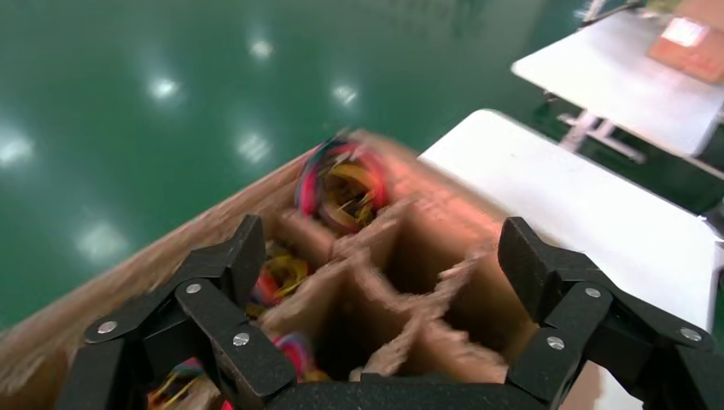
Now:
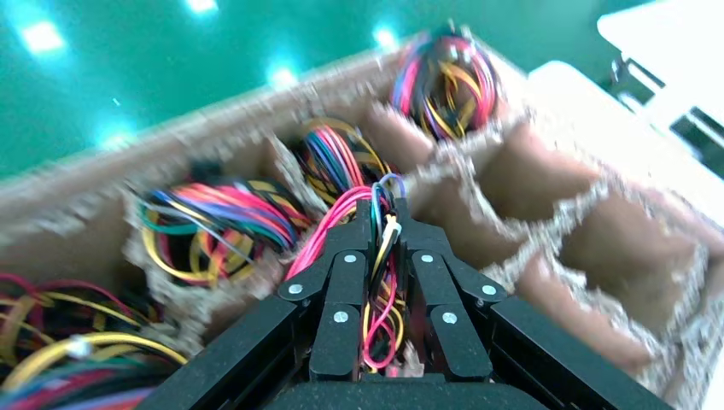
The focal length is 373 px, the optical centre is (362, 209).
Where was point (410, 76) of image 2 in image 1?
[306, 185]
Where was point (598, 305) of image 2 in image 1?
[475, 359]
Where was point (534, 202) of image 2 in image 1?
[439, 265]
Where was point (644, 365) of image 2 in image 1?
hidden
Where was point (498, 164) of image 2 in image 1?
[403, 238]
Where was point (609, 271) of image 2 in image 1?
[509, 316]
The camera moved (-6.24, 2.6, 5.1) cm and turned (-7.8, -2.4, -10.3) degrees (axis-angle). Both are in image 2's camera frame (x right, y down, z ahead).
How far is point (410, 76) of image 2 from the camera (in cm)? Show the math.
Match in image 1: (306, 185)
Lens distortion: small
Corrected for the turn = (306, 185) rotated by (7.8, 2.4, 10.3) degrees = (331, 125)
Parallax in x = 331 - 410 = -79 px
Pixels from centre = 331 - 362 = -31 px
Depth = (focal length × move right - pixels from centre × move ahead) / parallax = (373 × (-6.24) - (-31) × 5.1) / (-79) = (-2327.52 - (-158.1)) / (-79) = -2169.42 / (-79) = 27.5 cm
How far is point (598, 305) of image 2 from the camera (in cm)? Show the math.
Match in image 1: (475, 359)
Lens distortion: small
Corrected for the turn = (475, 359) rotated by (7.8, 2.4, 10.3) degrees = (463, 323)
Parallax in x = 463 - 598 = -135 px
Pixels from centre = 463 - 362 = 101 px
Depth = (focal length × move right - pixels from centre × move ahead) / parallax = (373 × (-6.24) - 101 × 5.1) / (-135) = (-2327.52 - 515.1) / (-135) = -2842.62 / (-135) = 21.1 cm
